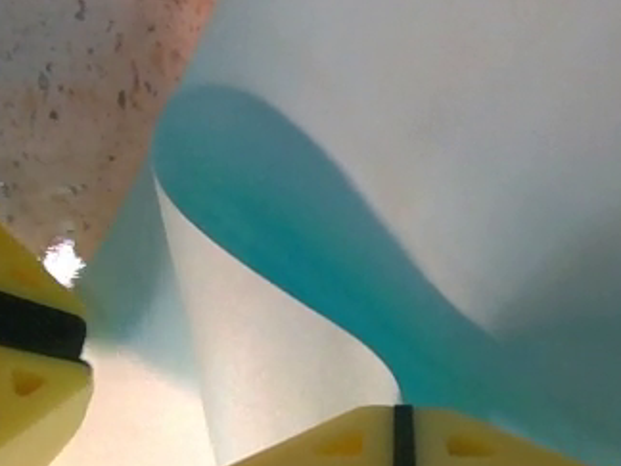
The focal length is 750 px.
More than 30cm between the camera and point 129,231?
no
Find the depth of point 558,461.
I'd say 7.4cm.
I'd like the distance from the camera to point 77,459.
Depth: 16.8cm.
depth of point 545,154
Close to 9.0cm.
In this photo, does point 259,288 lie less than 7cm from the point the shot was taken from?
no
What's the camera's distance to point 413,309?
I'd estimate 10.7cm.
